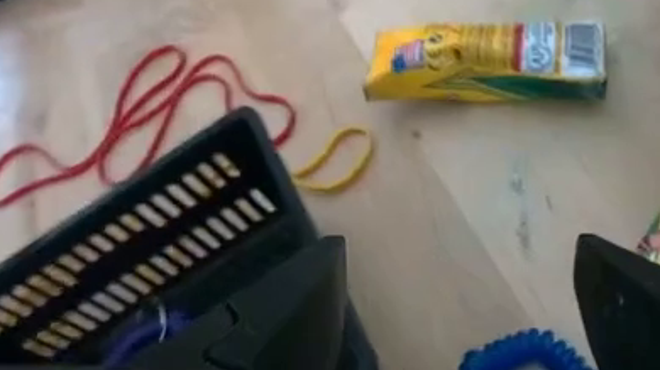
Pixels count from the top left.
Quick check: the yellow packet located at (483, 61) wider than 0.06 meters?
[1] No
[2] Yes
1
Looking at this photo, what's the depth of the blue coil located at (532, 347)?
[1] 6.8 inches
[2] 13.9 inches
1
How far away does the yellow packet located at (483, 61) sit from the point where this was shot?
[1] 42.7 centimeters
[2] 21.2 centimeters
2
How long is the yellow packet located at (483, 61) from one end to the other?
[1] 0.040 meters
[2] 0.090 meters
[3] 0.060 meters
2
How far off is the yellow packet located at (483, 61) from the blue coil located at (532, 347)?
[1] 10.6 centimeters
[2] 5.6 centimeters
1
